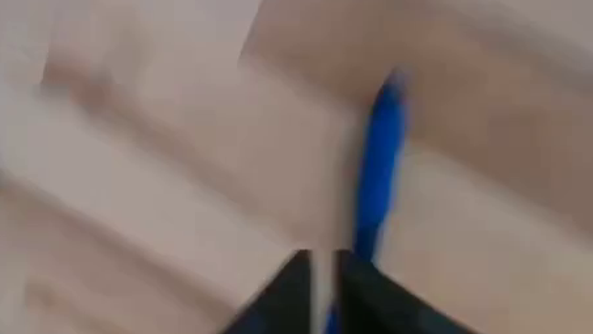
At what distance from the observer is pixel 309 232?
15.1 cm

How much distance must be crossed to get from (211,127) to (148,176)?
0.033 meters

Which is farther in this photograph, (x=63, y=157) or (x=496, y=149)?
(x=63, y=157)

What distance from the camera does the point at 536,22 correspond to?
0.118 meters

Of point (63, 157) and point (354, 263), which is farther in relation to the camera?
point (63, 157)

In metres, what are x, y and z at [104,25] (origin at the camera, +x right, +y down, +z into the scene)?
(-0.064, -0.047, 0.141)

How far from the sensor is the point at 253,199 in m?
0.151

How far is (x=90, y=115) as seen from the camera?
0.500ft

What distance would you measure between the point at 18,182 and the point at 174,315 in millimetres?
84

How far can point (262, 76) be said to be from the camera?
0.137 m

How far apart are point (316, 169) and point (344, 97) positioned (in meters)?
0.026

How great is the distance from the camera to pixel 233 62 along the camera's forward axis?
137 millimetres

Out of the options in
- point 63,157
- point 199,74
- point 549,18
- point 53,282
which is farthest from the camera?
point 53,282

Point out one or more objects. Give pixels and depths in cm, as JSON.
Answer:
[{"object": "thin slit", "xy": [321, 266], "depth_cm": 15.5}, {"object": "blue pen", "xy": [382, 155], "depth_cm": 13.4}]

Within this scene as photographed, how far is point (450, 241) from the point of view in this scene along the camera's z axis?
0.143m

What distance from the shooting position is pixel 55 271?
0.592 feet

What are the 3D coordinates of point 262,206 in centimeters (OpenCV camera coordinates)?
(-1.2, 1.4, 15.1)

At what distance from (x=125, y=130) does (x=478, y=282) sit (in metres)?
0.136
